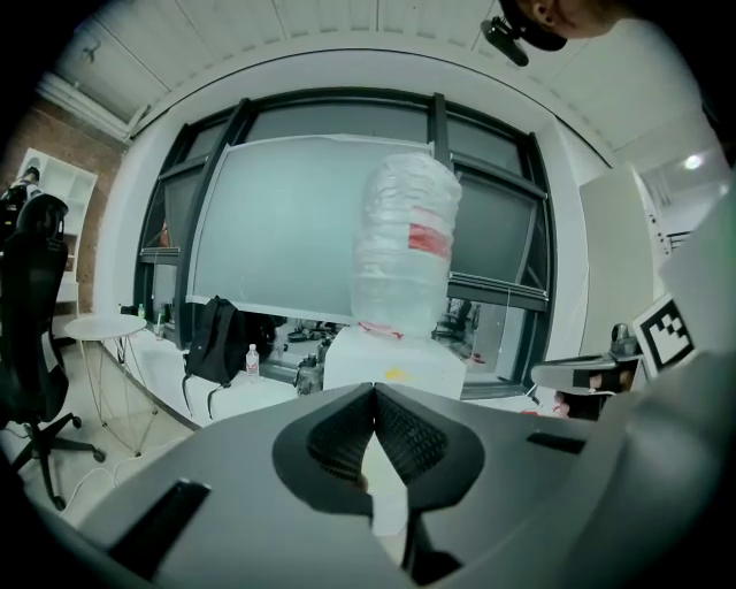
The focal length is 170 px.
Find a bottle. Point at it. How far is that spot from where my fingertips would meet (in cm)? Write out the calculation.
Where the fingertips would meet: pixel (381, 375), depth ≈ 11.0 cm
Bottle: pixel (403, 246), depth ≈ 34.3 cm
Forward = object depth - fingertip depth = 34.3 - 11.0 = 23.3 cm
Right of the fingertips ≈ 6.0 cm
Down from the fingertips ≈ -15.4 cm
Total distance = √(forward² + right² + down²) = √(23.3² + 6.0² + (-15.4)²) = 28.6 cm
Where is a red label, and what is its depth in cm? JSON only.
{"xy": [428, 239], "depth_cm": 35.1}
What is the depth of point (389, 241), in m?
0.347
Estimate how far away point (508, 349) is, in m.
1.188
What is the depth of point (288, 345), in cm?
110.1
